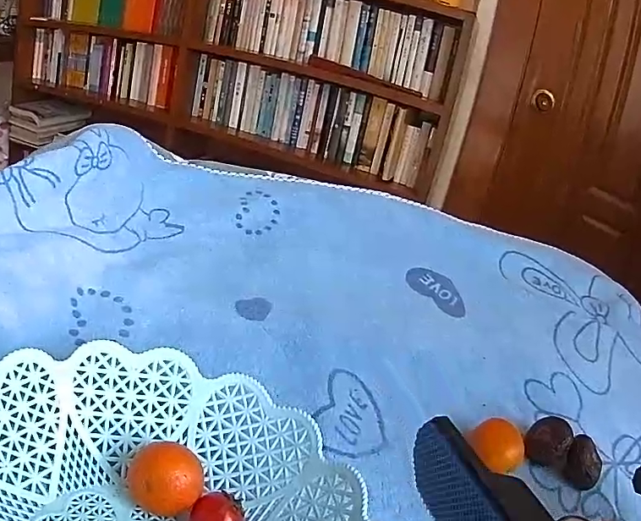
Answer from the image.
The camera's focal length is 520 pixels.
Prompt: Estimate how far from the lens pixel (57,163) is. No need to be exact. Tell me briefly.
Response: The distance between the lens and pixel (57,163) is 39 centimetres.

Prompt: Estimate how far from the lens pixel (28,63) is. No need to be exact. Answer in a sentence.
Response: The distance from the camera to pixel (28,63) comes out to 174 centimetres.

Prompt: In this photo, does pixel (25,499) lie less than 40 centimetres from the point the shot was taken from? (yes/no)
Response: yes

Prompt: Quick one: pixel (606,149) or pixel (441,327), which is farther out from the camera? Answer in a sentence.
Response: Out of pixel (441,327) and pixel (606,149), the one further from the camera is pixel (606,149).

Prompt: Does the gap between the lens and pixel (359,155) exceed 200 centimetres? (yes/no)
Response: no

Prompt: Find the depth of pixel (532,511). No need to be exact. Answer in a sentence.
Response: From where the picture was taken, pixel (532,511) is about 8 centimetres away.

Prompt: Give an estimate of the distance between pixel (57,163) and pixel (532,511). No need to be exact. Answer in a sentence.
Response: The vector from pixel (57,163) to pixel (532,511) has a length of 42 centimetres.

